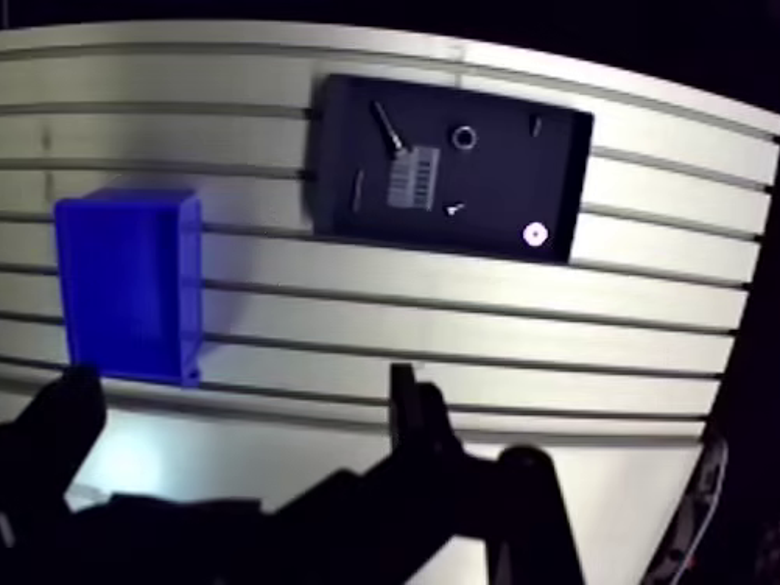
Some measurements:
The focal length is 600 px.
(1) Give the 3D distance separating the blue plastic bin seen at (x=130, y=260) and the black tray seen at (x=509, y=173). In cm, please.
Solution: ~33.0cm
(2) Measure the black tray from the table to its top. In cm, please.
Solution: ~3.1cm
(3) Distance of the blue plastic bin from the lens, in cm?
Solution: ~49.6cm
